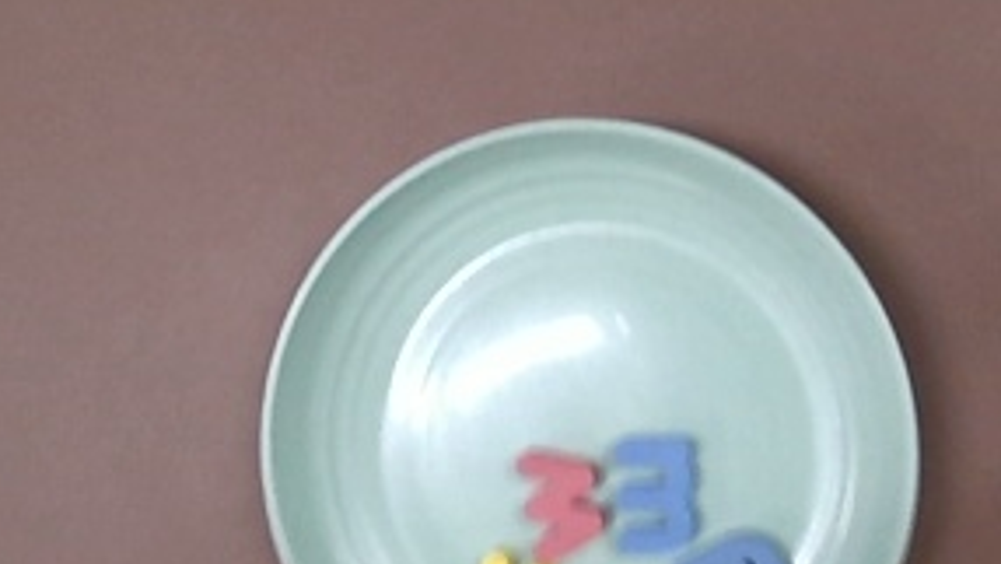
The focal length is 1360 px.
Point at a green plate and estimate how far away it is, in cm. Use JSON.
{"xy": [596, 292], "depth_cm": 42.1}
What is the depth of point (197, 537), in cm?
45.1
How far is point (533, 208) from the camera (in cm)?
41.6
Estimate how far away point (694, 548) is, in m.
0.427
